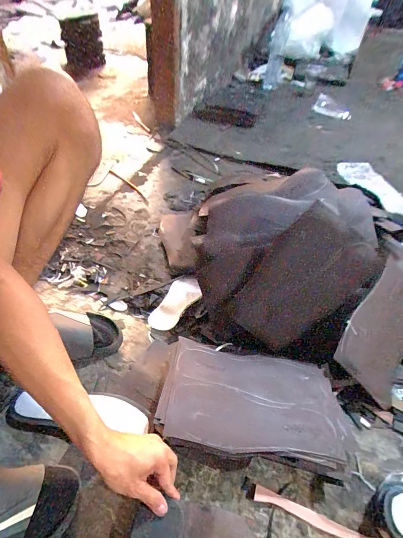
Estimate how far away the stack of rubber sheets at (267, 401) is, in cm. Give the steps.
Opposite edges: (156, 406), (356, 448)
Real span ≈ 34.4 cm
Apparent span = √((356 - 156)² + (448 - 406)²) = 204 px
Focal length ≈ 300 px
Depth = focal length · real span / apparent span = 300 · 34.4 / 204 = 50.6 cm
